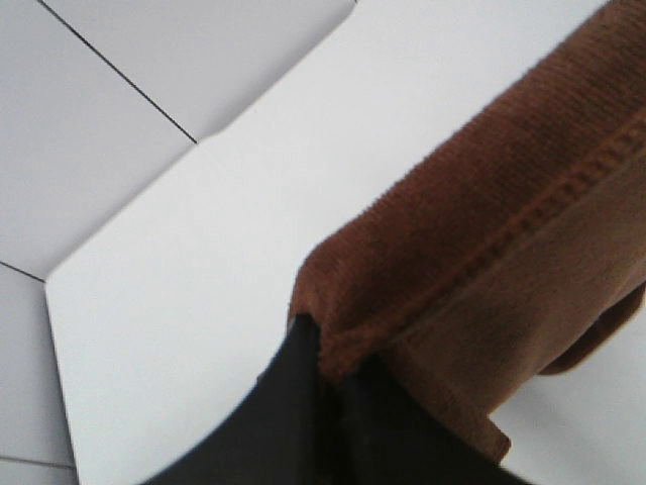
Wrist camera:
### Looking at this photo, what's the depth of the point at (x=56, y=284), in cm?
Roughly 81.8 centimeters.

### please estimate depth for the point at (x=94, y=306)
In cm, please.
Estimated at 74.6 centimeters.

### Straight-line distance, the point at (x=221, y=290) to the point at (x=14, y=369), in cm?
My estimate is 29.1 centimeters.

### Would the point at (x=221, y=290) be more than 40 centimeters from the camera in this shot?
yes

